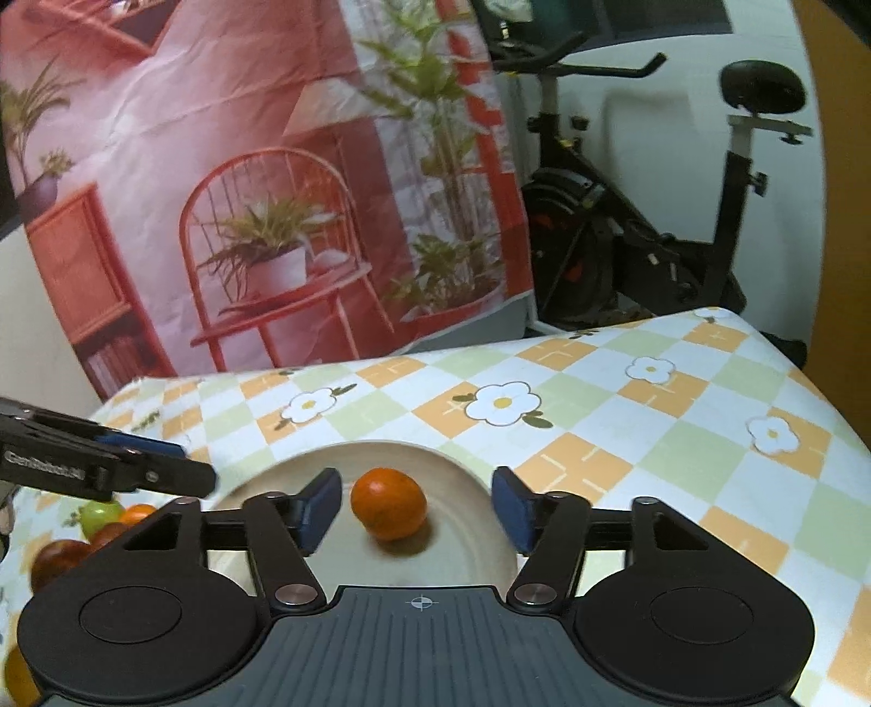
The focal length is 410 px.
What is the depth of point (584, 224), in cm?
100.5
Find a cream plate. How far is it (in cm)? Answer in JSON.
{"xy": [461, 546], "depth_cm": 18.8}
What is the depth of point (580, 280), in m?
1.15
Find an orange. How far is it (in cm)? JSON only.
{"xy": [388, 502], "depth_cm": 19.3}
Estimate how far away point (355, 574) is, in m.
0.19
